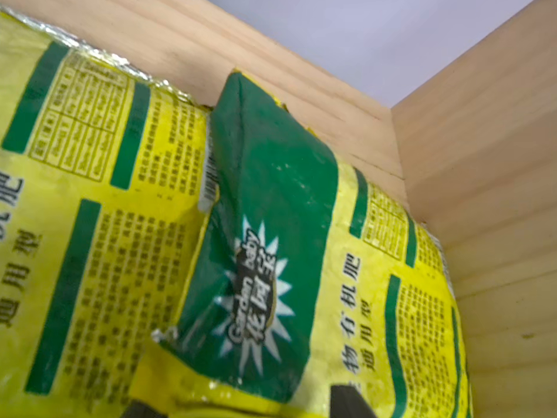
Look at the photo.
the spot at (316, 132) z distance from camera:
21.0 centimeters
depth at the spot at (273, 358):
10.3 centimeters
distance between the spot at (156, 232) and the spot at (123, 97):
4.2 centimeters
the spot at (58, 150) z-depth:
10.1 centimeters
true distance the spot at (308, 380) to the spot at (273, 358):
1.3 centimeters
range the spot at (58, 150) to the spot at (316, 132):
13.6 centimeters
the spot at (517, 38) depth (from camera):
19.5 centimeters
